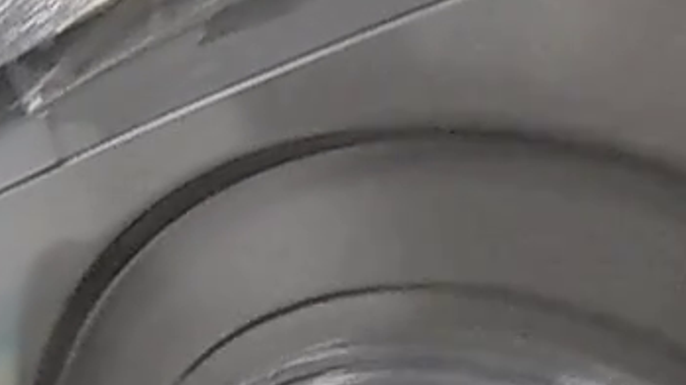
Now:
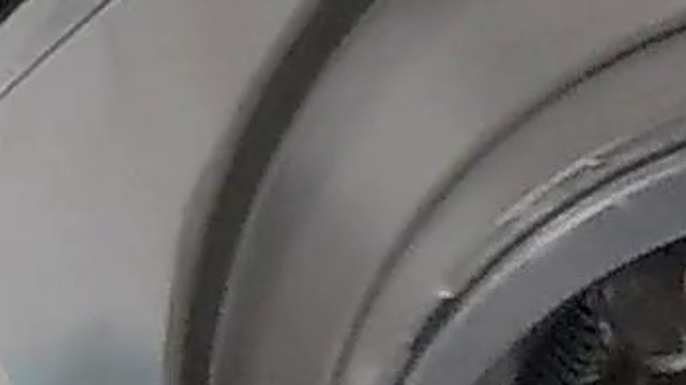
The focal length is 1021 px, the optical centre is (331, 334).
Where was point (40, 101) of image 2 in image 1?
out of view
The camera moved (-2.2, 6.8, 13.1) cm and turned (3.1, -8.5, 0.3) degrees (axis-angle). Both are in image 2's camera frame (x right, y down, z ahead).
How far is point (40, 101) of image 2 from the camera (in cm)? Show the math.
Same point in image 1: out of view, so can't triangulate
Depth by eye ≈ 32.5 cm
